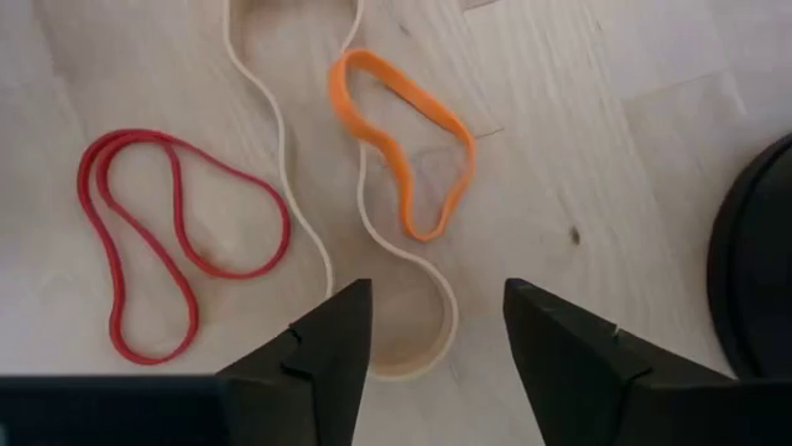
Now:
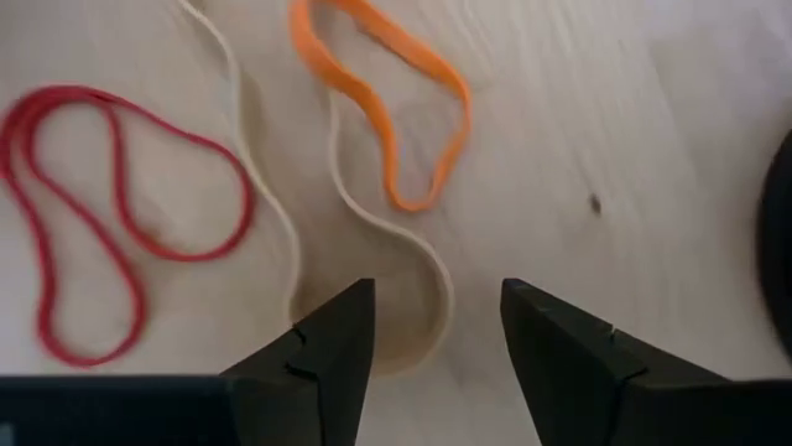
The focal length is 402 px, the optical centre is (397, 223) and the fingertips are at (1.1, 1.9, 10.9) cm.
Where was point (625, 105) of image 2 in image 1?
[602, 153]
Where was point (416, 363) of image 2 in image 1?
[424, 367]
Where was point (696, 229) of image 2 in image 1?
[658, 258]
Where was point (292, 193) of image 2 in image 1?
[324, 223]
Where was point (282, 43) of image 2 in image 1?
[318, 98]
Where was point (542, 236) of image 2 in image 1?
[531, 261]
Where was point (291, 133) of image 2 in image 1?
[324, 172]
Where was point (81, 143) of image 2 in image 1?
[147, 176]
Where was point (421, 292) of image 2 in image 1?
[429, 306]
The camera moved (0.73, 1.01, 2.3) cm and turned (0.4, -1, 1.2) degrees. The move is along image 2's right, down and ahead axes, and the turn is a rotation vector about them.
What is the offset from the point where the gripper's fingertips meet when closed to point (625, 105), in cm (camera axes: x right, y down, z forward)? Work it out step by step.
Match in image 1: (602, 153)
Lens distortion: small
Without the rotation = (602, 153) rotated by (-0.4, 1, -1.2) degrees = (609, 151)
Shift in y = 151 − 105 = 46 px
Pixels from centre = 151 − 223 = -72 px
Depth = (focal length × move down − pixels from centre × move ahead) ÷ shift = (402 × 1.01 − (-72) × 2.3) ÷ 46 = (406.02 − (-165.6)) ÷ 46 = 571.62 ÷ 46 = 12.4 cm
Right of the camera = (x − centre x) × depth ÷ focal length = (625 − 397) × 12.4 ÷ 402 = 7.0 cm
Down from the camera = (y − centre y) × depth ÷ focal length = (105 − 223) × 12.4 ÷ 402 = -3.6 cm
From the fingertips = (right, down, depth) − fingertips = (7.0, -3.6, 12.4) − (1.1, 1.9, 10.9) = (5.9, -5.5, 1.5) cm
Between the fingers? no
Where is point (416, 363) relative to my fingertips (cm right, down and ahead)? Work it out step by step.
Match in image 1: (424, 367)
Lens distortion: small
Without the rotation = (424, 367) rotated by (-0.4, 1, -1.2) degrees = (434, 370)
Shift in x = 434 − 416 = 18 px
Pixels from centre = 434 − 397 = 37 px
Depth = (focal length × move right − pixels from centre × move ahead) ÷ shift = (402 × 0.73 − 37 × 2.3) ÷ 18 = (293.46 − 85.1) ÷ 18 = 208.36 ÷ 18 = 11.6 cm
Right of the camera = (x − centre x) × depth ÷ focal length = (416 − 397) × 11.6 ÷ 402 = 0.5 cm
Down from the camera = (y − centre y) × depth ÷ focal length = (363 − 223) × 11.6 ÷ 402 = 4.0 cm
From the fingertips = (right, down, depth) − fingertips = (0.5, 4.0, 11.6) − (1.1, 1.9, 10.9) = (-0.6, 2.1, 0.7) cm
Between the fingers? no
